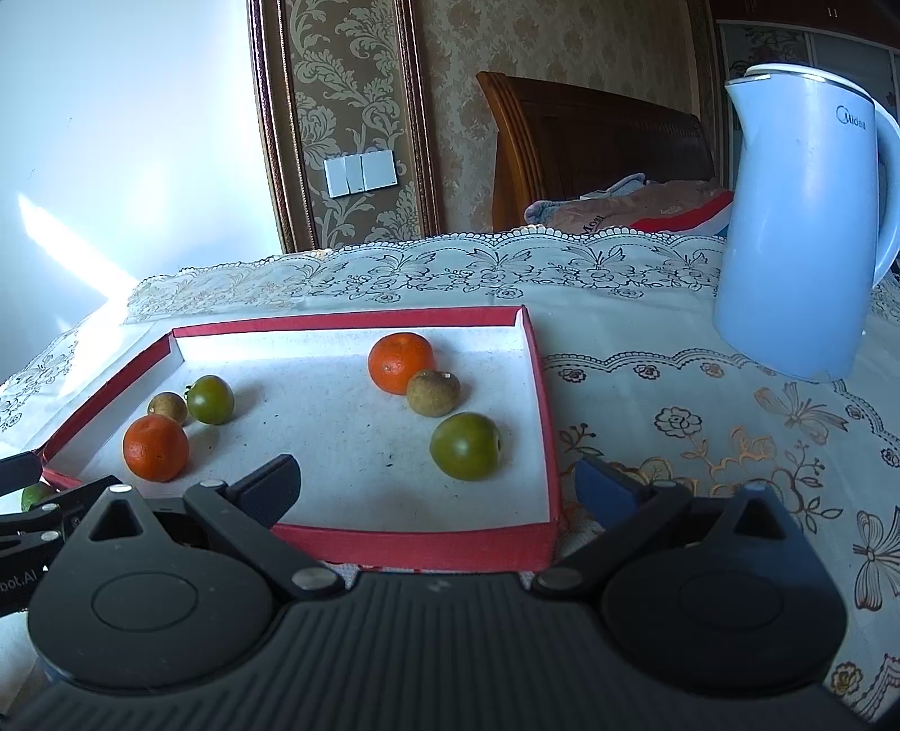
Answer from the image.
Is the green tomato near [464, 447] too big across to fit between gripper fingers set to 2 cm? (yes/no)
Yes
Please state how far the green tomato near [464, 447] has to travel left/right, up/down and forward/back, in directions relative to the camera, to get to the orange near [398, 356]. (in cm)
3.6 cm left, 4.2 cm up, 6.9 cm forward
